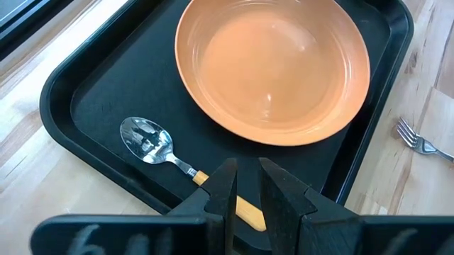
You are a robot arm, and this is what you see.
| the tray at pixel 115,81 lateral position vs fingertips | left 15 centimetres |
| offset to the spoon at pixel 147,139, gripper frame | left 10 centimetres / down 4 centimetres / forward 14 centimetres |
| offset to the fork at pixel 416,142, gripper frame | right 25 centimetres / down 7 centimetres / forward 19 centimetres |
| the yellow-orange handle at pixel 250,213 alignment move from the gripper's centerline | right 1 centimetre, down 12 centimetres |
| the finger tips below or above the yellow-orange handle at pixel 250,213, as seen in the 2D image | above |
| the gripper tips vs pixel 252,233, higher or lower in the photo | higher |
